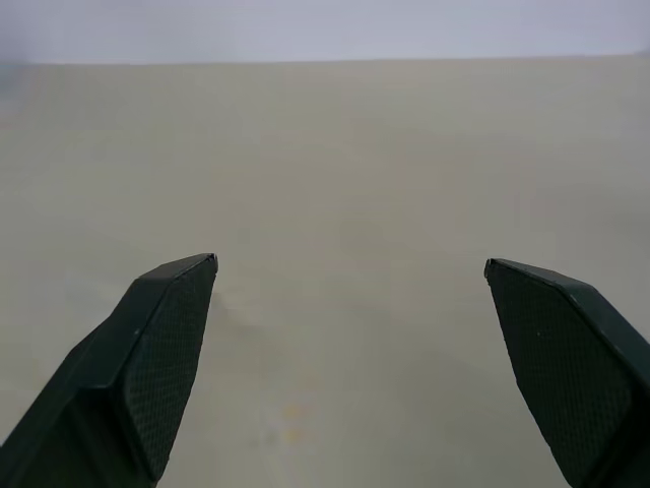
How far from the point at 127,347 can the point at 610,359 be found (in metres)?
0.074

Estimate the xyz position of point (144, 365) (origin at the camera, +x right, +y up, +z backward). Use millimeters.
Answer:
(-28, -19, -63)

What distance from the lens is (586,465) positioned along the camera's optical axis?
6.4cm

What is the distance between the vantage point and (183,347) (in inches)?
2.99

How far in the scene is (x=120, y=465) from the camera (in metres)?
0.061

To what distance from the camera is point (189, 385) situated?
79 millimetres

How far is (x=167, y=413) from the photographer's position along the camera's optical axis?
2.70 inches

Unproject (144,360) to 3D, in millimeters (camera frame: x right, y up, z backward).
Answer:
(-28, -18, -63)

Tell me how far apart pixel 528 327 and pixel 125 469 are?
0.257 feet

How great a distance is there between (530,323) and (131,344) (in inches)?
2.94

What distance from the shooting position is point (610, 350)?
61mm

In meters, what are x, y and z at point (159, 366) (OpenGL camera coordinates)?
(-0.028, -0.020, -0.067)

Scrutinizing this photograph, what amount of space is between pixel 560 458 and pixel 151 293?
78 mm

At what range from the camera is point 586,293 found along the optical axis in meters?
0.072

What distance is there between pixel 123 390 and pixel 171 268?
0.100 ft

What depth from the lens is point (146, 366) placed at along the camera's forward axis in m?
0.063

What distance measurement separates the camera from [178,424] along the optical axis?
73mm

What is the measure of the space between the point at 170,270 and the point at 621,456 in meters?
0.083
